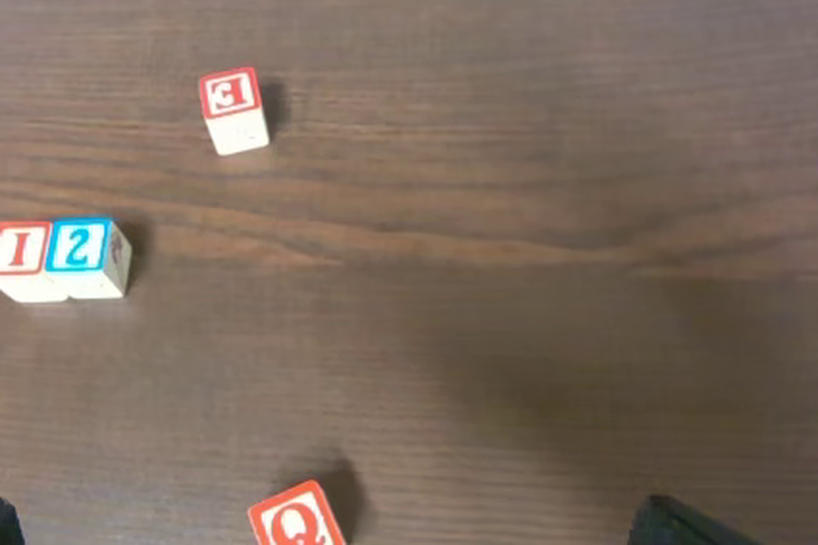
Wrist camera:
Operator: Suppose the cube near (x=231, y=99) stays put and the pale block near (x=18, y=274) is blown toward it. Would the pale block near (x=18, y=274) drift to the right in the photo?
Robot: Yes
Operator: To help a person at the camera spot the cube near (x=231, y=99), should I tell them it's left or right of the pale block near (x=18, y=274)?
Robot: Right
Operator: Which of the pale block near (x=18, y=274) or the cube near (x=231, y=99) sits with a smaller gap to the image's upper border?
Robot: The cube
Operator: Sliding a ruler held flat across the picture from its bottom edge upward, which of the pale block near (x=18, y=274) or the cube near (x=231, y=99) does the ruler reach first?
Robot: The pale block
